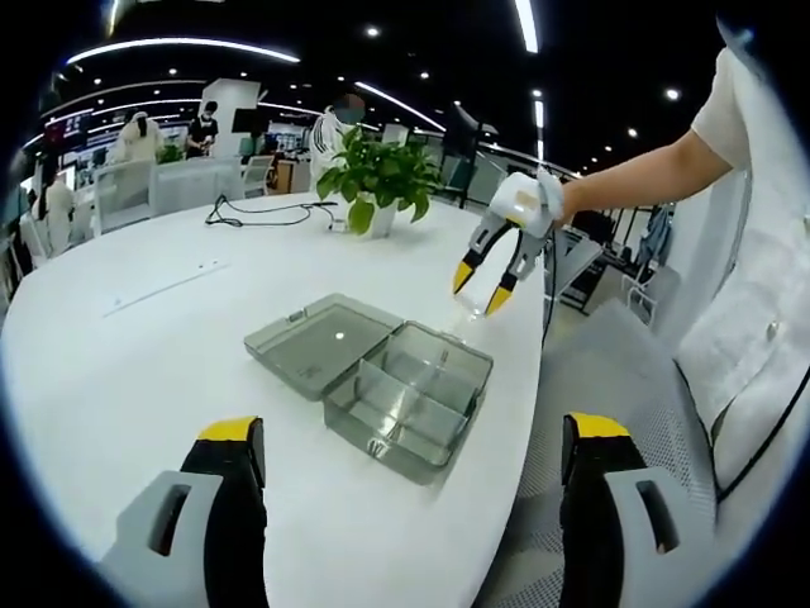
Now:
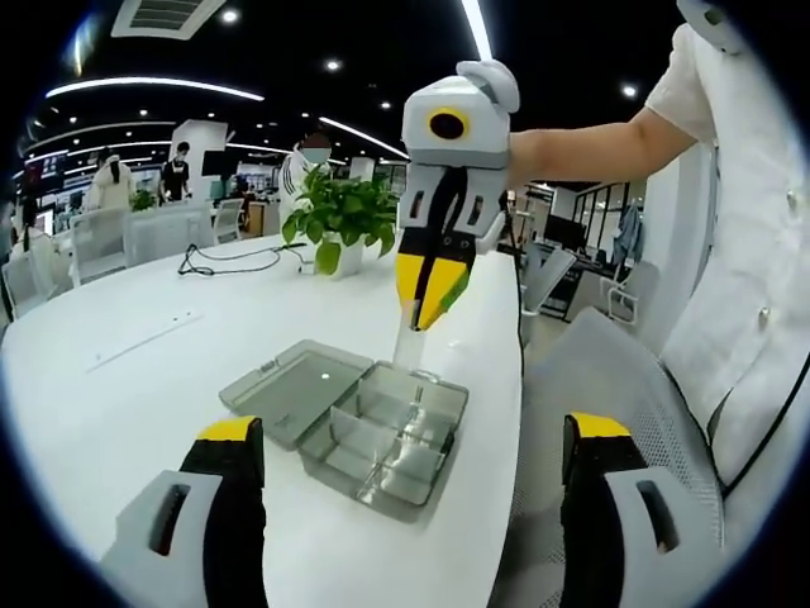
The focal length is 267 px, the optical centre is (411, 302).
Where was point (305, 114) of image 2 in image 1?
[341, 78]
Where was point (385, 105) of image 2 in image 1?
[424, 75]
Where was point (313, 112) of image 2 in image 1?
[349, 76]
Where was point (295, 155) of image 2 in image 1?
[328, 117]
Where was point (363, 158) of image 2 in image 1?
[397, 126]
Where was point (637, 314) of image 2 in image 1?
[654, 317]
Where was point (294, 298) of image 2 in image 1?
[323, 253]
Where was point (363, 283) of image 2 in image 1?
[394, 244]
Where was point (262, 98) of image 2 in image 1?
[298, 60]
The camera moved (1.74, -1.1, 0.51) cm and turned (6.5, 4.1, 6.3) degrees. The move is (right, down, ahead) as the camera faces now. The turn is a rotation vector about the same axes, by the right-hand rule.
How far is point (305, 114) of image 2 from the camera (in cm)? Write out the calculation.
Same point in image 1: (341, 78)
Lens distortion: too large to triangulate
Depth by eye ≈ 392.5 cm
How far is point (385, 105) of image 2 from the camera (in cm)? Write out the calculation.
Same point in image 1: (424, 75)
Lens distortion: too large to triangulate
Depth by eye ≈ 376.0 cm
